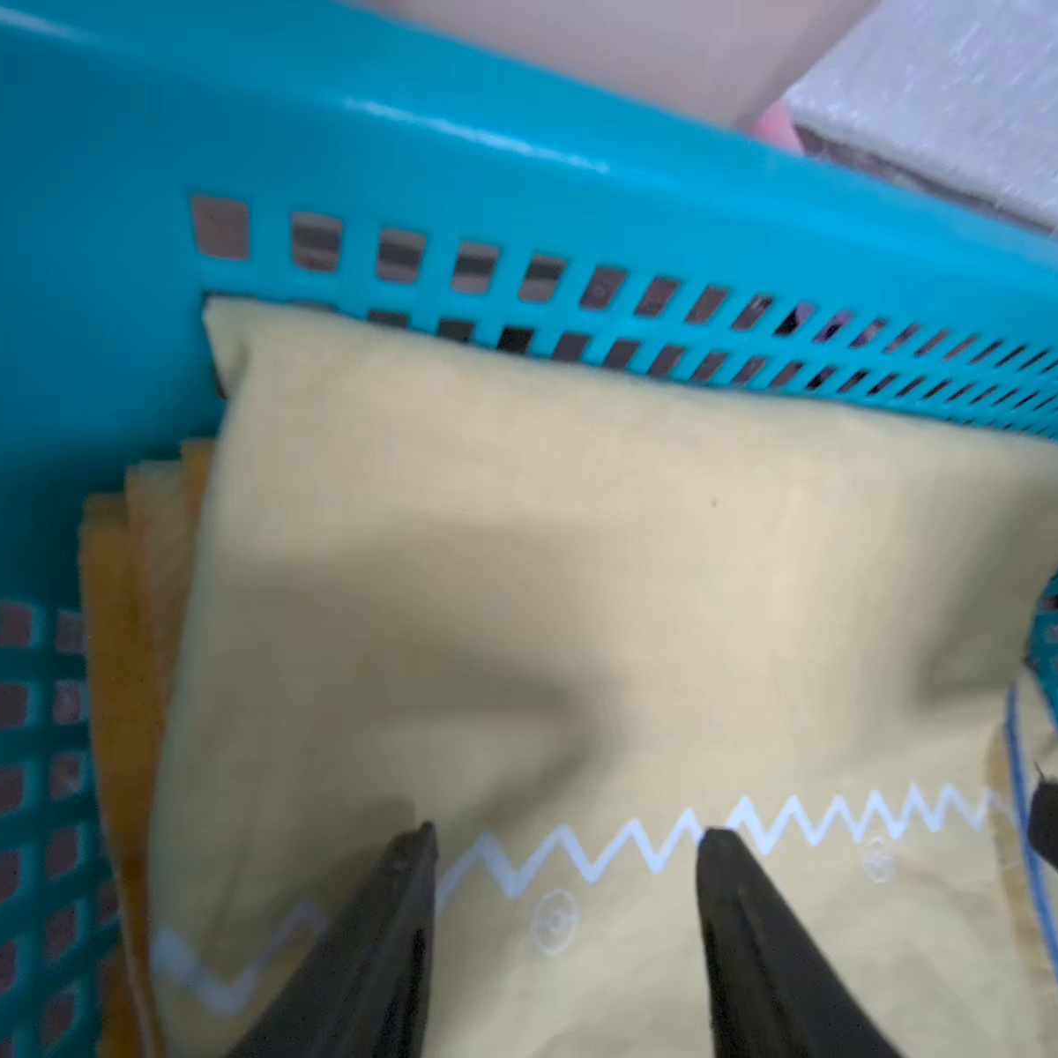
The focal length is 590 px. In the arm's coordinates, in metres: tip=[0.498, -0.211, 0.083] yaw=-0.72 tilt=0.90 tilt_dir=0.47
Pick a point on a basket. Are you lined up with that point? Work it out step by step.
Basket: at (6, 178)
Spot straight below the gripper: (521, 843)
Offset right in the image ≈ -0.079 m
Offset up in the image ≈ 0.070 m
Image right, in the arm's axes = (cos(yaw), sin(yaw)) = (cos(-0.72), sin(-0.72)) = (0.752, -0.659)
Image up, in the arm's axes = (-sin(yaw), cos(yaw)) = (0.659, 0.752)
Move = offset right * image right + offset up * image up = -0.079 * (0.752, -0.659) + 0.070 * (0.659, 0.752) = (-0.013, 0.105) m
Target = tip + move = (0.498, -0.211) + (-0.013, 0.105) = (0.485, -0.106) m
Length of the move = sqrt((-0.013)^2 + 0.105^2) = 0.106 m
Lined up (within 0.02 m)? 0.106 >= 0.02, so no
